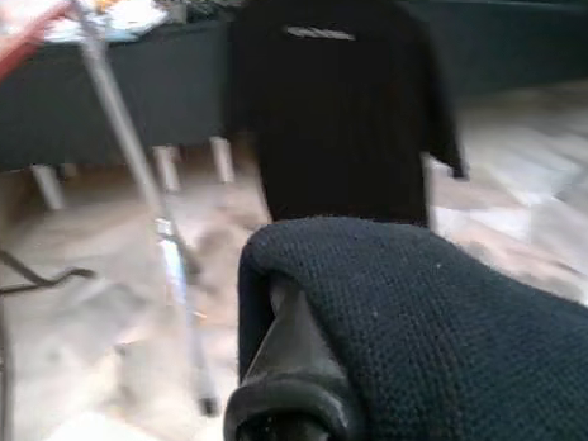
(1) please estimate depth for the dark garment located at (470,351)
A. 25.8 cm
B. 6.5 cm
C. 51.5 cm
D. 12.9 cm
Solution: B
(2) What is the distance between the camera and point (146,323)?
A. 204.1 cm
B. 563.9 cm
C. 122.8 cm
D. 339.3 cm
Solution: C
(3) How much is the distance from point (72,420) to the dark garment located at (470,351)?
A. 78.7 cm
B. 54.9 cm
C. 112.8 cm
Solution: C
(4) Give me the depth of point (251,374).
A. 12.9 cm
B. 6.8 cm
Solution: B
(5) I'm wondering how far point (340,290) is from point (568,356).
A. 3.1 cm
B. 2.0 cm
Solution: A
